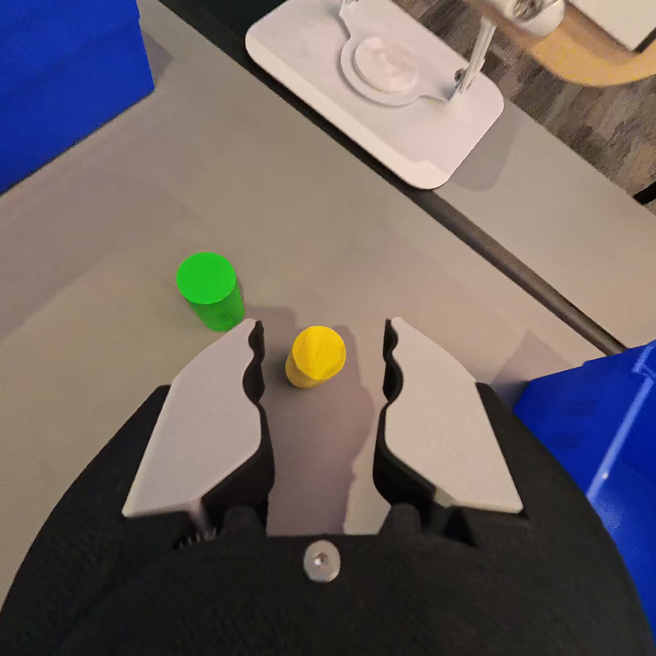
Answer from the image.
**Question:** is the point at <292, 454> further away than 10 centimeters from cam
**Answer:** yes

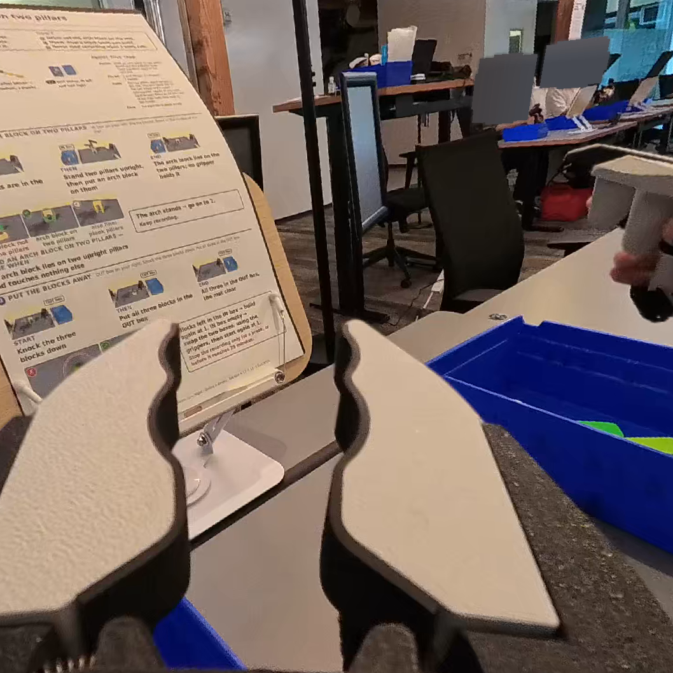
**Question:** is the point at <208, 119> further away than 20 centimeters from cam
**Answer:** yes

